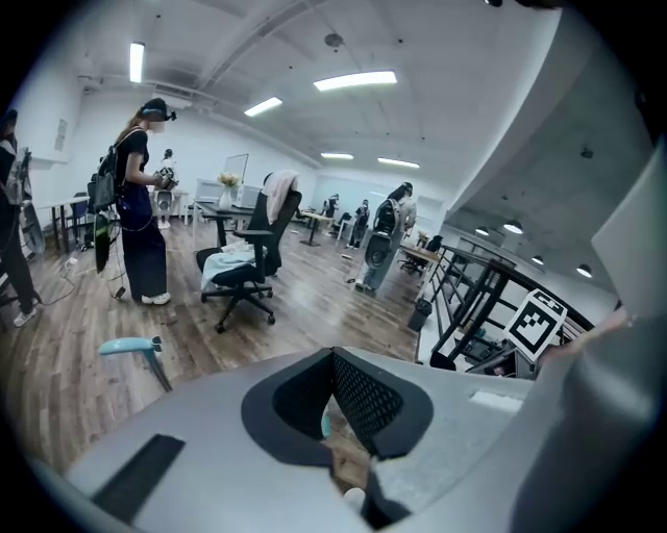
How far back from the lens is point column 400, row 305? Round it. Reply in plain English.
The distance from the camera to point column 400, row 305 is 209 cm.
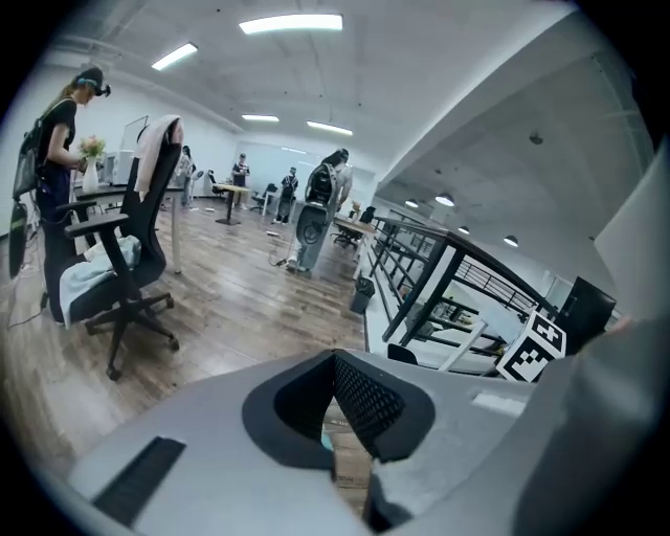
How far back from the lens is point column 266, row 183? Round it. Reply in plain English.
The distance from the camera to point column 266, row 183 is 474 cm.
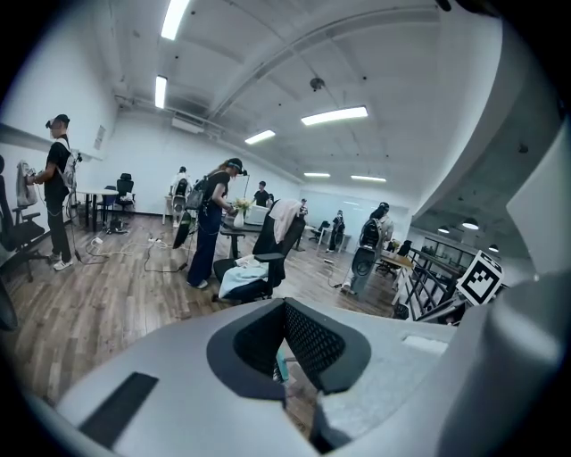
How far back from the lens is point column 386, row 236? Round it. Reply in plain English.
The distance from the camera to point column 386, row 236 is 178 cm.
